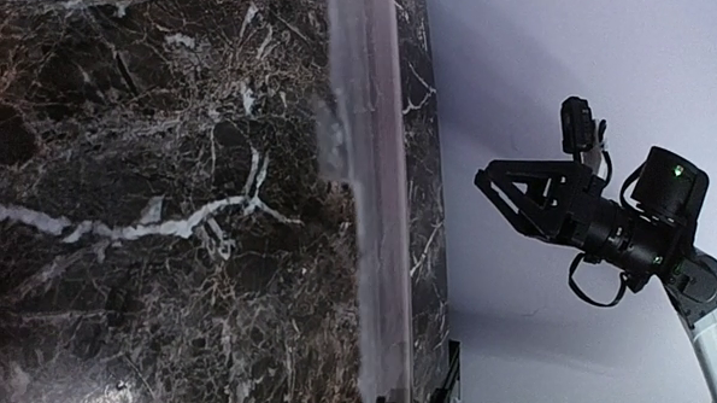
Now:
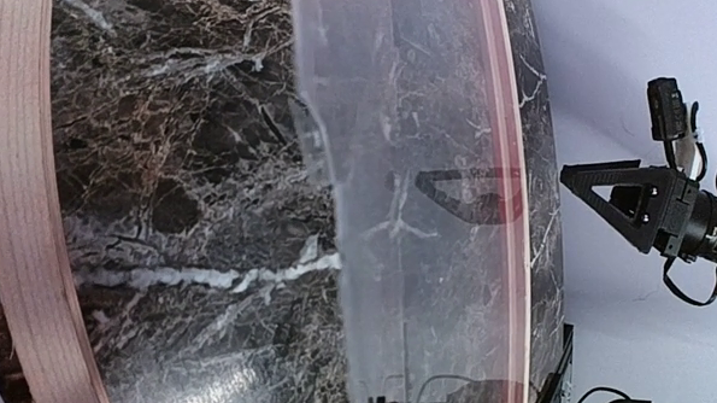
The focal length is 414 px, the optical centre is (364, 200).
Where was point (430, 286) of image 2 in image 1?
[291, 276]
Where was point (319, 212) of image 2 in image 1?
[167, 173]
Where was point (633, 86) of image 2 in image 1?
[524, 105]
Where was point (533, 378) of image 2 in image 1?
[416, 391]
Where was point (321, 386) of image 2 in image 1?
[163, 368]
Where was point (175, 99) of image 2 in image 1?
[29, 28]
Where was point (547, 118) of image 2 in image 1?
[434, 131]
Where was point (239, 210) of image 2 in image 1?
[77, 153]
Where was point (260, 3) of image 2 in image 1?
out of view
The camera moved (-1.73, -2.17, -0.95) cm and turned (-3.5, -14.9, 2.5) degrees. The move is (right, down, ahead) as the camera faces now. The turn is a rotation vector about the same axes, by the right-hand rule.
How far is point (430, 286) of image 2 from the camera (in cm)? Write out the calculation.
Same point in image 1: (291, 276)
Lens distortion: small
Without the rotation = (291, 276) rotated by (3.5, 14.9, -2.5) degrees = (402, 250)
Shift in y = 250 − 286 = -36 px
Pixels from centre = 250 − 200 = 50 px
Depth = (focal length × move down − pixels from centre × move ahead) ÷ shift = (414 × (-2.17) − 50 × (-0.95)) ÷ (-36) = (-898.38 − (-47.5)) ÷ (-36) = -850.88 ÷ (-36) = 23.6 cm
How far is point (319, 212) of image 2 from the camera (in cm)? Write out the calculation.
Same point in image 1: (167, 173)
Lens distortion: too large to triangulate
Estimated depth ≈ 16.4 cm
